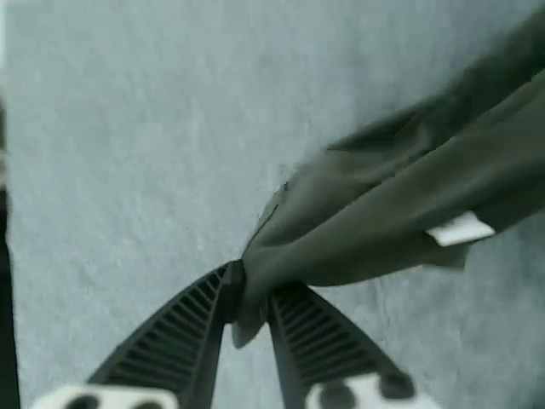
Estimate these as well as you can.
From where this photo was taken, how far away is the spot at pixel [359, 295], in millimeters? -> 284 millimeters.
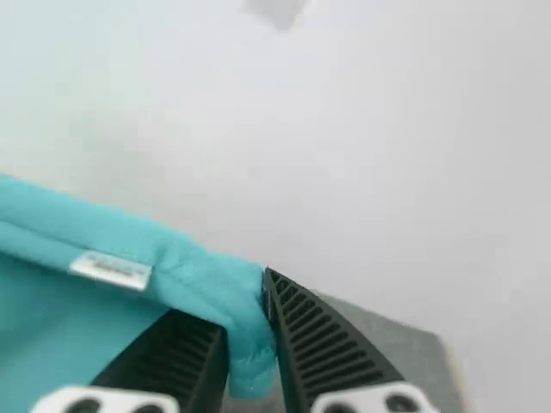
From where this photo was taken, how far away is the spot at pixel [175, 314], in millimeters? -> 104 millimeters.
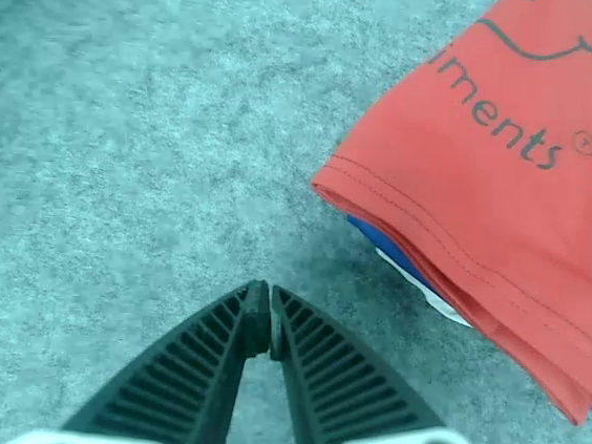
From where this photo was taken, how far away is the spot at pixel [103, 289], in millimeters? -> 196 millimeters.
